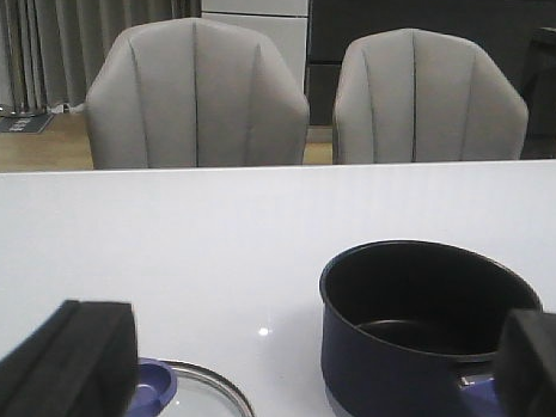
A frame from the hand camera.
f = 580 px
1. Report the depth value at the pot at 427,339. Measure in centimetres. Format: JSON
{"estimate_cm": 53.2}
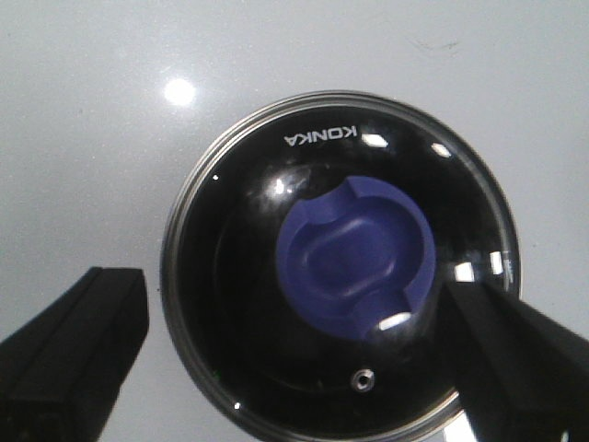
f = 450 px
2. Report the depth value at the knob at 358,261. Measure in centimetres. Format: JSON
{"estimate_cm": 17.4}
